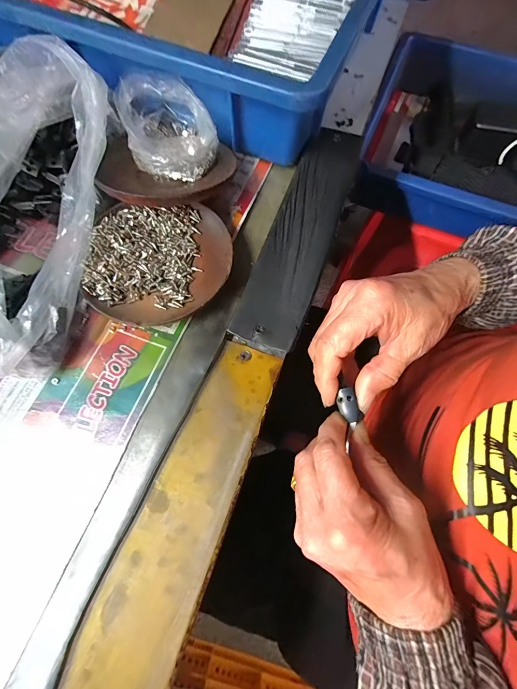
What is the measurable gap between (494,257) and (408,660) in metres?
0.253

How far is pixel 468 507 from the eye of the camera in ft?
0.656

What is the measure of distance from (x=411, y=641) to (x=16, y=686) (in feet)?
0.678

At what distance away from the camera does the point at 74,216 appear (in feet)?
0.764

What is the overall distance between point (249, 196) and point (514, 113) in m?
0.484

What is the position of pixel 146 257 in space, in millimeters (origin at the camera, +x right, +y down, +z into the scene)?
(-85, -66, 244)

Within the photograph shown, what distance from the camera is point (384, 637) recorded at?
0.562ft

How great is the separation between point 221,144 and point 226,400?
0.748 ft

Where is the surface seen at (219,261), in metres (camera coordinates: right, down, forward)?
(-0.030, -0.063, 0.244)

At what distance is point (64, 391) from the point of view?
22.4cm

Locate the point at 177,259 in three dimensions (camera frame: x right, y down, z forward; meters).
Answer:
(-0.062, -0.066, 0.247)

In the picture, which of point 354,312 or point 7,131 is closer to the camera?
point 354,312

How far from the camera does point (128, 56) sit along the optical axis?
0.244 meters

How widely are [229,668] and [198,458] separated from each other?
2.345ft

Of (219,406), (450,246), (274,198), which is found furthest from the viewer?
(450,246)

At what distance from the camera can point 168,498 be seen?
202mm

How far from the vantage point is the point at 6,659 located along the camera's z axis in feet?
0.563

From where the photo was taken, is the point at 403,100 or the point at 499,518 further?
the point at 403,100

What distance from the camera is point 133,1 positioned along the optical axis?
1.213ft

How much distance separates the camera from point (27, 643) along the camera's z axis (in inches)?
6.94

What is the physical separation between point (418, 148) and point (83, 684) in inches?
23.82

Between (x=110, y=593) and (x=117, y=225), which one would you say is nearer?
(x=110, y=593)

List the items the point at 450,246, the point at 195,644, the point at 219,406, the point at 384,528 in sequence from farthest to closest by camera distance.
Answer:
the point at 195,644
the point at 450,246
the point at 219,406
the point at 384,528
